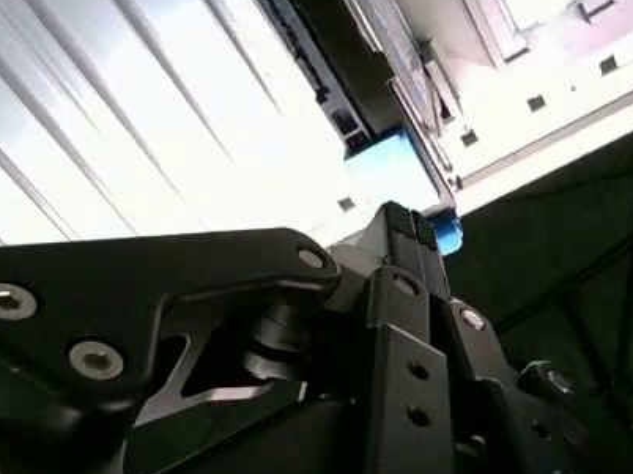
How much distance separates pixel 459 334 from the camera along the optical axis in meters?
0.12

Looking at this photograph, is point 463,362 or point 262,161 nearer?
point 463,362

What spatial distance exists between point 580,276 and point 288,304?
1312 millimetres

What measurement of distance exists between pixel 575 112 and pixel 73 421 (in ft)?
1.07

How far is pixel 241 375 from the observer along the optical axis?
10.9 cm

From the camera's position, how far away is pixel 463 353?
0.367ft

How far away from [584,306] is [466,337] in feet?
4.37

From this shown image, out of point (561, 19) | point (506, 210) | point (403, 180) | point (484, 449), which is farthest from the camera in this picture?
point (506, 210)

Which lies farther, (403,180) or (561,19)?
(561,19)

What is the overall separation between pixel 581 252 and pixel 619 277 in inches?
4.13

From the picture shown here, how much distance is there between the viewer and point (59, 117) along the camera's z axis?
0.36 meters

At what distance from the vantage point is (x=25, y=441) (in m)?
0.07

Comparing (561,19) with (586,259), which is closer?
(561,19)

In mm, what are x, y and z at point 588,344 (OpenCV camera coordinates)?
(525, 206, 1155)

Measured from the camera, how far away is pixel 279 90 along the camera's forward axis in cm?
34.5

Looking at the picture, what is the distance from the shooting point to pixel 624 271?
127.0 centimetres

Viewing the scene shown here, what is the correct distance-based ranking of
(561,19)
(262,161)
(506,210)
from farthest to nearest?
(506,210) > (262,161) > (561,19)

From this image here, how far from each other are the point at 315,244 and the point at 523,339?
1.34m

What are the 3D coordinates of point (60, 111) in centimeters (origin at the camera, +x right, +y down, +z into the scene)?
(-14.1, -6.9, 36.2)

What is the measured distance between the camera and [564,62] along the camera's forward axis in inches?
12.36

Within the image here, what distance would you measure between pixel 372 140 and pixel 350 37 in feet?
0.10

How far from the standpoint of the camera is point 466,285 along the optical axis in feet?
4.38

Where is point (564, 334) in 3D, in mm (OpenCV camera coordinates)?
(554, 217, 1342)
